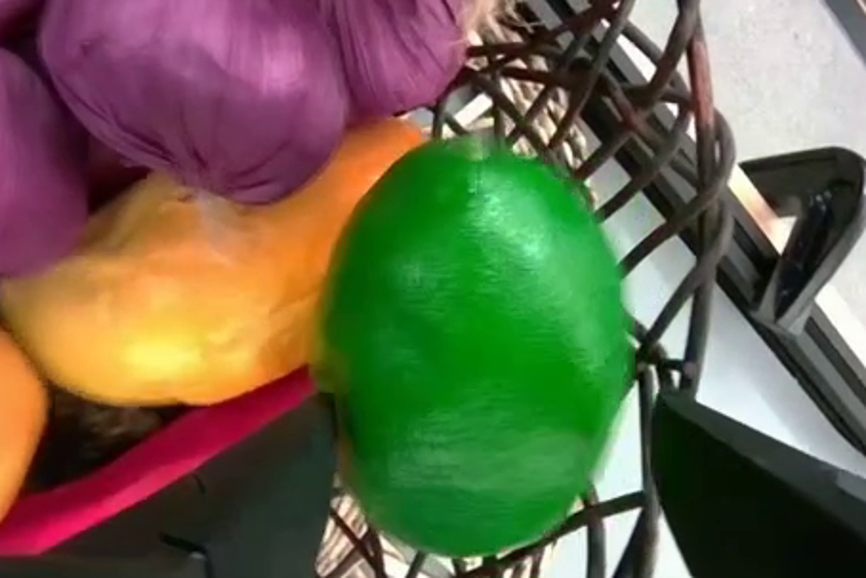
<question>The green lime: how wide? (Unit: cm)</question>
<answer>5.7 cm</answer>
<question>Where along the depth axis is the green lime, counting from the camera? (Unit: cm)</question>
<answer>10.3 cm</answer>
